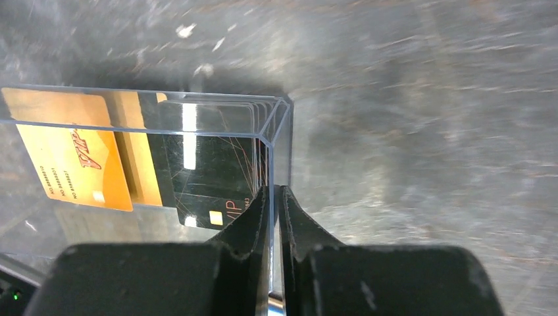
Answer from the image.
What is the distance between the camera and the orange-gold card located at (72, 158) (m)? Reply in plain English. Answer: Relative to the camera, the orange-gold card located at (72, 158) sits at a depth of 0.194 m.
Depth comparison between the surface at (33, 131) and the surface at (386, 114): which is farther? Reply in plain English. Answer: Between the surface at (33, 131) and the surface at (386, 114), the object deeper in the scene is the surface at (33, 131).
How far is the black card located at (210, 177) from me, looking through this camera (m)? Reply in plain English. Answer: Relative to the camera, the black card located at (210, 177) sits at a depth of 0.181 m.
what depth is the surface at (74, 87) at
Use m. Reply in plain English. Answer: From the lens, the surface at (74, 87) is about 0.218 m away.
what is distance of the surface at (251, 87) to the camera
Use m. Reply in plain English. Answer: The depth of the surface at (251, 87) is 0.171 m.
